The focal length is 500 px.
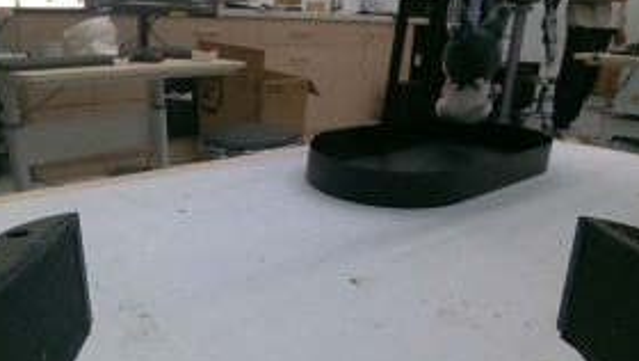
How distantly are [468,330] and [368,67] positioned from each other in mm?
3356

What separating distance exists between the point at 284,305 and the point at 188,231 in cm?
11.2

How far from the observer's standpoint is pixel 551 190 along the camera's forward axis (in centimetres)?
46.1

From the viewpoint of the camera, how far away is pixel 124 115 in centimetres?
196.5

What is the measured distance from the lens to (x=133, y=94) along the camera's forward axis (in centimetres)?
213.8

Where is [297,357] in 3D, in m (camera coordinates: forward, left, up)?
(0.209, 0.010, -0.076)

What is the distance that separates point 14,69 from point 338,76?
7.481 ft

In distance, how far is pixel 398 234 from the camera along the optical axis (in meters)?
0.34

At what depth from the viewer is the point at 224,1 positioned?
9.325 ft

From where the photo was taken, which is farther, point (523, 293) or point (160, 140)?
point (160, 140)

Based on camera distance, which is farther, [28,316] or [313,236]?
[313,236]

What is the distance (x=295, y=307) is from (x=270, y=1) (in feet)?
10.11

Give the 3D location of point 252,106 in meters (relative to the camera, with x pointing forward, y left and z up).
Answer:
(2.383, 0.328, 0.354)

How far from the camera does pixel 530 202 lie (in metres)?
0.43

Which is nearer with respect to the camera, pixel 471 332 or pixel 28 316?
pixel 28 316

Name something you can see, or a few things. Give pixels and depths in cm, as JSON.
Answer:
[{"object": "tray", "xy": [382, 179], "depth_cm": 38.9}, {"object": "hanging plush toy", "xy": [468, 71], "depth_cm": 56.5}]

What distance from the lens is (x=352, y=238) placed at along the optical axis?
13.20 inches

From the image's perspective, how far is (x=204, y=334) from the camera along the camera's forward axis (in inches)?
8.63
